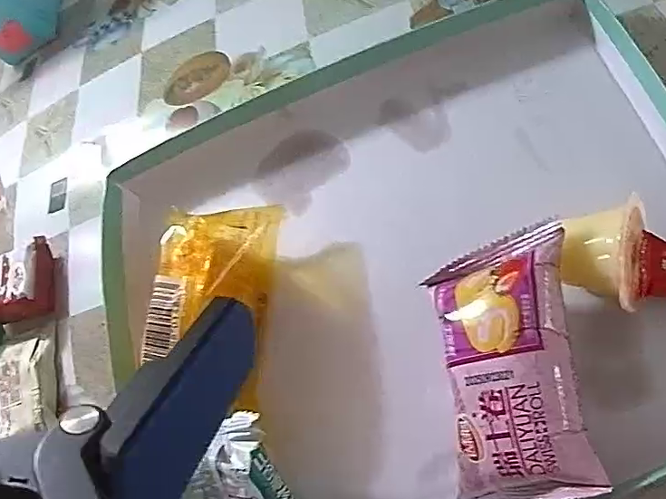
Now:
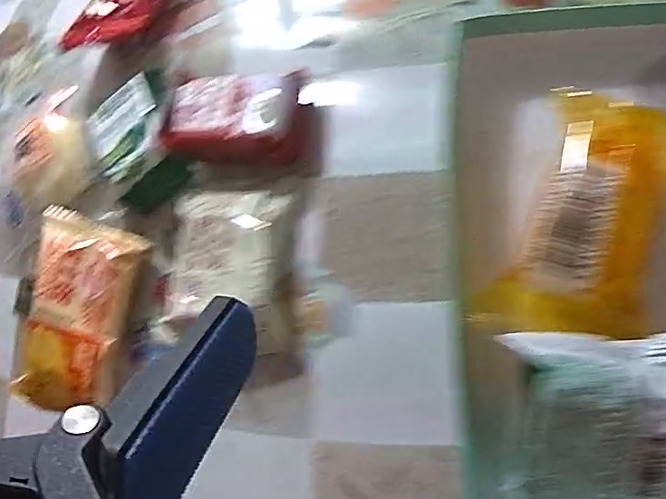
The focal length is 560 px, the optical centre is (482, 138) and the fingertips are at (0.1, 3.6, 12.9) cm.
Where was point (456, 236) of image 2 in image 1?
[112, 357]
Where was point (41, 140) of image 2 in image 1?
out of view
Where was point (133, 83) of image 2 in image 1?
out of view
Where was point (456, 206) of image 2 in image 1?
[109, 333]
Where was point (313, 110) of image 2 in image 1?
[57, 265]
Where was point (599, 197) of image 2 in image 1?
[172, 307]
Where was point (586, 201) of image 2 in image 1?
[164, 313]
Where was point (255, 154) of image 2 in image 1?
[23, 311]
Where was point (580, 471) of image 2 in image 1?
out of view
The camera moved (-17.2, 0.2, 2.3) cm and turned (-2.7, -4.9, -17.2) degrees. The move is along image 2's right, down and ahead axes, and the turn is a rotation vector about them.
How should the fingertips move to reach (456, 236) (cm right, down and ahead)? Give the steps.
Match in image 1: (112, 357)
Lens distortion: too large to triangulate
Estimated depth ≈ 21.4 cm
Right of the camera = (x - centre x) · depth / focal length = (456 - 482) · 21.4 / 560 = -1.0 cm
Down from the camera = (y - centre y) · depth / focal length = (236 - 138) · 21.4 / 560 = 3.7 cm
From the fingertips = (right, down, depth) - fingertips = (-1.0, 3.7, 21.4) - (0.1, 3.6, 12.9) = (-1.1, 0.1, 8.5) cm
Would the fingertips close on that exact spot? no
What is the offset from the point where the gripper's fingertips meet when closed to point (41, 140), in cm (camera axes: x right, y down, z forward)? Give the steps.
Match in image 1: out of view, so can't triangulate
Estimated depth ≈ 23.6 cm
Right of the camera ≈ -24.2 cm
Down from the camera ≈ 0.1 cm
From the fingertips = (right, down, depth) - fingertips = (-24.2, 0.1, 23.6) - (0.1, 3.6, 12.9) = (-24.3, -3.5, 10.7) cm
Would the fingertips close on that exact spot? no
